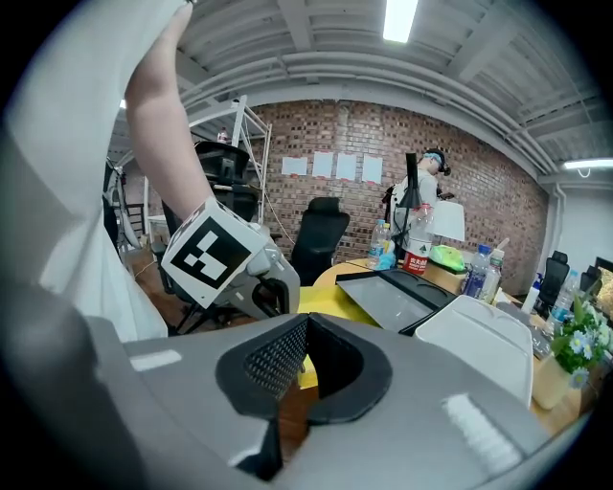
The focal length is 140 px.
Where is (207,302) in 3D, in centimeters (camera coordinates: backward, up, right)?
(-11.2, -5.3, -9.0)

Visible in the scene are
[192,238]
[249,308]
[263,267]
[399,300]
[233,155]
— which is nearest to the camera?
[192,238]

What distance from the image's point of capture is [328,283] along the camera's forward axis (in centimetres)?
44.4

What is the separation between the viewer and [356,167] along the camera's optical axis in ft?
4.687

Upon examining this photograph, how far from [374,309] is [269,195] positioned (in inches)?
68.25

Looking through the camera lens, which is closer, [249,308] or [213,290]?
[213,290]

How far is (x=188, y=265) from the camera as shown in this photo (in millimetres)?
95

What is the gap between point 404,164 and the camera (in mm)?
1293

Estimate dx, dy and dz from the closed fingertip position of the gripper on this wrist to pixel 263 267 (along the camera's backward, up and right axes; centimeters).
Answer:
(-2.9, 3.1, -3.4)

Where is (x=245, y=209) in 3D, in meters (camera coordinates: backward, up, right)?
(-0.783, 0.205, -0.347)

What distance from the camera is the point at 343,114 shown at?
1.309 metres

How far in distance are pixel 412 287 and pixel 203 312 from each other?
125.9 cm

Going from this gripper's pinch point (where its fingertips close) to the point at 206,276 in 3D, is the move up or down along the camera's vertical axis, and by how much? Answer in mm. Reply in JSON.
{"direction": "up", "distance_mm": 27}

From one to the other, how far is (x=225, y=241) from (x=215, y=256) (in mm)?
15

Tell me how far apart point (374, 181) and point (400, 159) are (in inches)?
15.90

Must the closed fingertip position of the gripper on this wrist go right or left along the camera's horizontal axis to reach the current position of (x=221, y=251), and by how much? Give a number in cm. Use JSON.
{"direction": "left", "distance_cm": 6.1}

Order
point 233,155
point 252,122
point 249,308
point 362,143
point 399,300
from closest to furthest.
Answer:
point 249,308 → point 399,300 → point 233,155 → point 252,122 → point 362,143

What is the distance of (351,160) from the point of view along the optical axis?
142.1 cm

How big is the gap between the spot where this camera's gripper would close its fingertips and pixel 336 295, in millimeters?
269

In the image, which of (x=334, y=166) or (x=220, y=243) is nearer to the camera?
(x=220, y=243)

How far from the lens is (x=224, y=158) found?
0.545m

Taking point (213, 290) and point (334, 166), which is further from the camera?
point (334, 166)

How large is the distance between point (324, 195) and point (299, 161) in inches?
19.81

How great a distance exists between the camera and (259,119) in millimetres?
1214

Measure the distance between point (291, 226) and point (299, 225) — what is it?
97 mm

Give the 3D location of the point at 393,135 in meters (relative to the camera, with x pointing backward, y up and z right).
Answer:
(-1.244, 1.222, 0.967)

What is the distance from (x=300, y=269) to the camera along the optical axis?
121.4 cm
